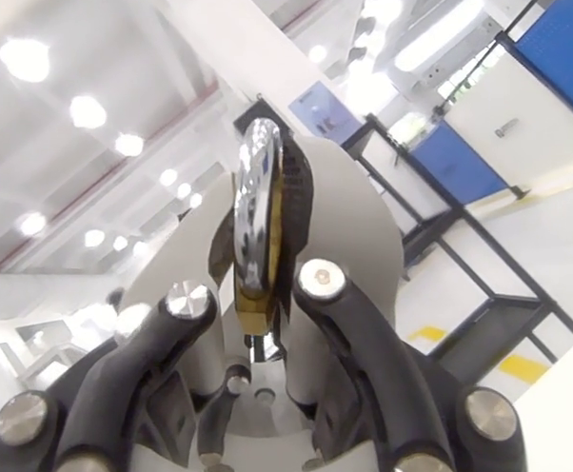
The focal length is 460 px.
Question: which of point (484, 192) and point (108, 53) does the camera see from farther away
Answer: point (484, 192)

Question: State how much farther from the camera point (46, 293) is than point (543, 10). (Unit: metres)
Answer: 3.01

Question: i need the depth for point (542, 296)
(Unit: metres)
Answer: 1.28

Question: Give me the direct distance from point (46, 293) to point (543, 132). (Unit: metres)
Answer: 5.41

Question: Point (543, 132) or point (540, 300), which one's closer?
Answer: point (540, 300)

Question: If you measured straight from point (540, 300) to point (108, 53) with a ruler, what would you get in metres?
Answer: 3.53

